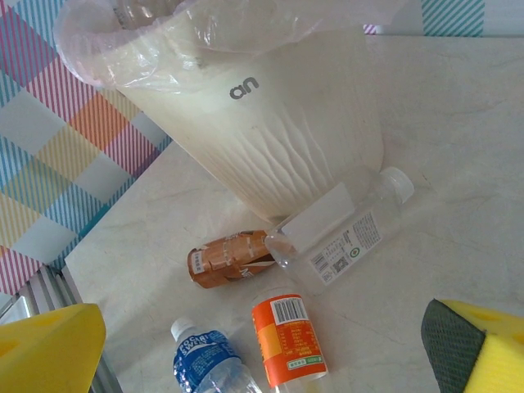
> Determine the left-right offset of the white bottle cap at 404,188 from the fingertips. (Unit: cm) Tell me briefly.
15.2 centimetres to the right, roughly.
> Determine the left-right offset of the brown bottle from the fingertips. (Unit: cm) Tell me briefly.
3.4 centimetres to the left, roughly.
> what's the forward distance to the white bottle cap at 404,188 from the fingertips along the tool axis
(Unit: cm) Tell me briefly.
Approximately 24.1 centimetres.
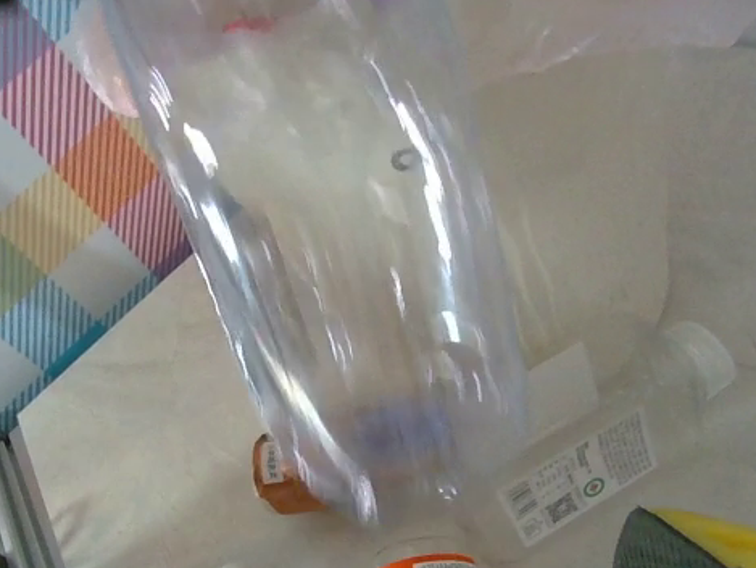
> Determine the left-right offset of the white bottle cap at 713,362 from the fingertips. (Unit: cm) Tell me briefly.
21.3 centimetres to the right, roughly.
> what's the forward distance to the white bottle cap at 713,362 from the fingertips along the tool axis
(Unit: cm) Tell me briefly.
Approximately 20.9 centimetres.
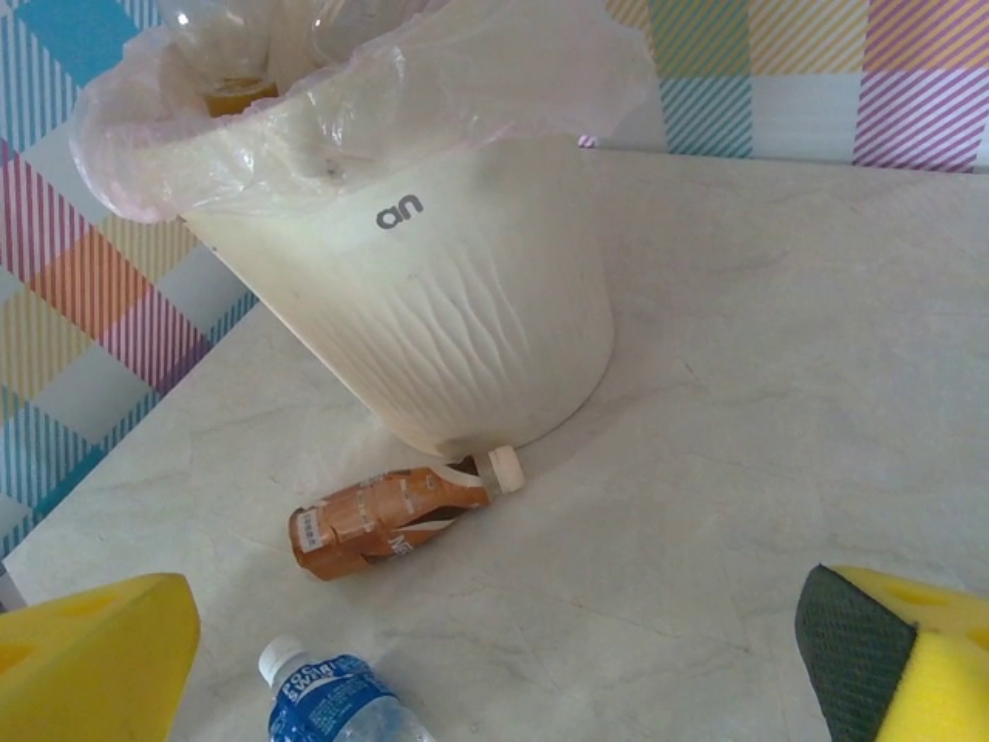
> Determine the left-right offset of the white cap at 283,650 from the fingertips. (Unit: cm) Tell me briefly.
13.0 centimetres to the left, roughly.
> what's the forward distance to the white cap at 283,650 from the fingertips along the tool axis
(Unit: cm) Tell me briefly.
Approximately 19.4 centimetres.
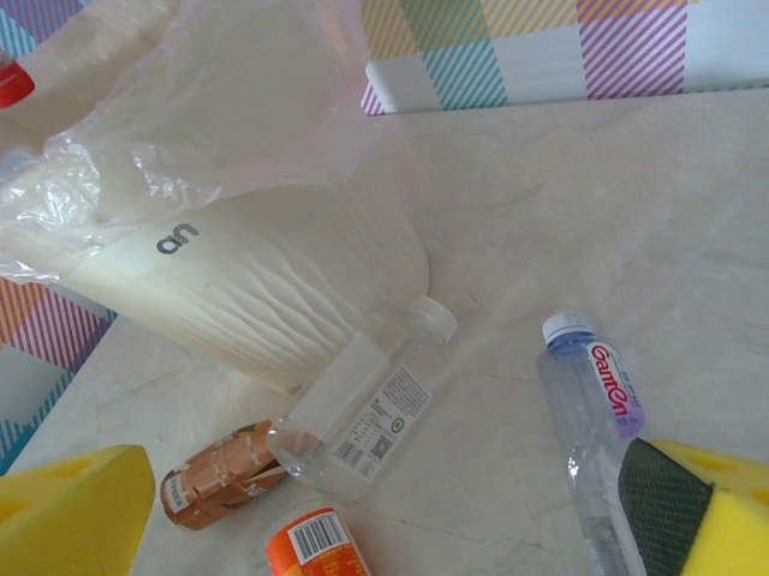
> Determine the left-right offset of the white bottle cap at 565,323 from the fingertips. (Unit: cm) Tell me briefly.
12.8 centimetres to the right, roughly.
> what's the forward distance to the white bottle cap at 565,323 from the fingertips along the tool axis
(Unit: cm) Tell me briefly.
Approximately 21.8 centimetres.
